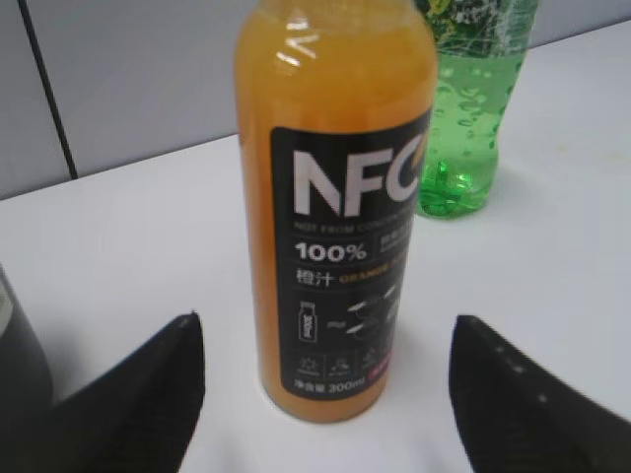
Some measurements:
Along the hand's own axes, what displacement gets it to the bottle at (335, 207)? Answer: 0.002 meters to the right; 0.033 meters up; 0.016 meters forward
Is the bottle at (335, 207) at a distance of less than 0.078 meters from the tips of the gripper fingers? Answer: Yes
